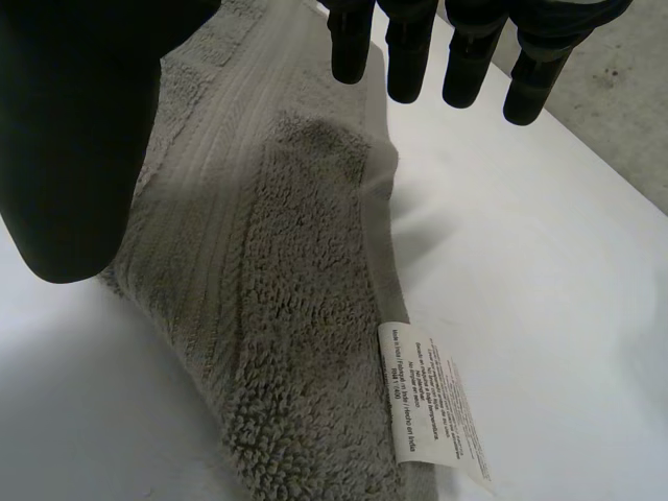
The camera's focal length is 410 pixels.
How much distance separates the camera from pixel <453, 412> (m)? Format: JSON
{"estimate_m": 0.127}
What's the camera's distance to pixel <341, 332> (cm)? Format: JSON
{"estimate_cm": 13.3}
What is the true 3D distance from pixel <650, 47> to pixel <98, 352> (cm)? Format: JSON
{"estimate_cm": 61.9}
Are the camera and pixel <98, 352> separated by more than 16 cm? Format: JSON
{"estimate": false}
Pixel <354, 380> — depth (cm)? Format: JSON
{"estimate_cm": 12.2}
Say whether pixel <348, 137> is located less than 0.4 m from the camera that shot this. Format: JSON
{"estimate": true}
